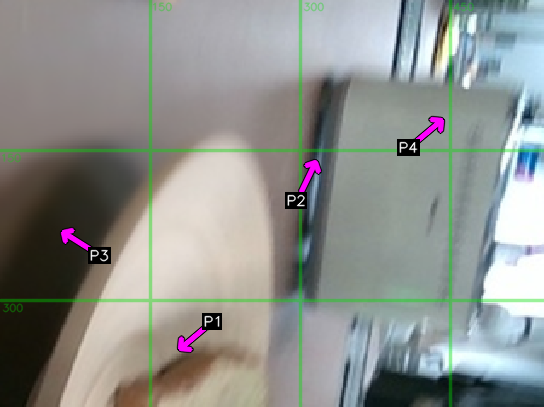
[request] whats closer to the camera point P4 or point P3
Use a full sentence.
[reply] Of the two, point P4 and point P3, the one nearest the camera is point P3.
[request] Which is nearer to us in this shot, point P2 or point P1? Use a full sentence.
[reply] Between point P2 and point P1, the one more in the foreground is point P1.
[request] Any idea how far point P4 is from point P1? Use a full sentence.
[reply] The Euclidean distance from point P4 to point P1 measures 0.463 meters.
